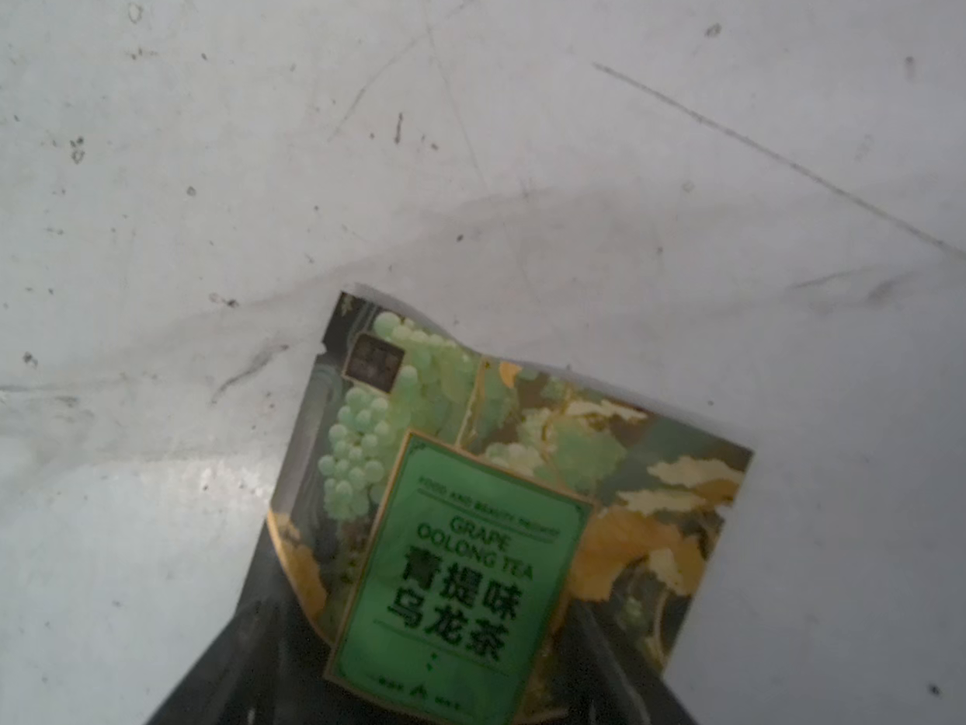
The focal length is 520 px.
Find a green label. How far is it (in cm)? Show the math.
Position in the image: (474, 531)
Endpoints: (411, 712), (501, 469)
Apparent size = √((501 - 411)² + (712 - 469)²) = 259 px
Physical size ≈ 4.5 cm
Depth = focal length · physical size / apparent size = 520 · 4.5 / 259 = 9.0 cm
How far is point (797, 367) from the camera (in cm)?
9.0
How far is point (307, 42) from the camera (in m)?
0.10
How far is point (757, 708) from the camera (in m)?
0.09
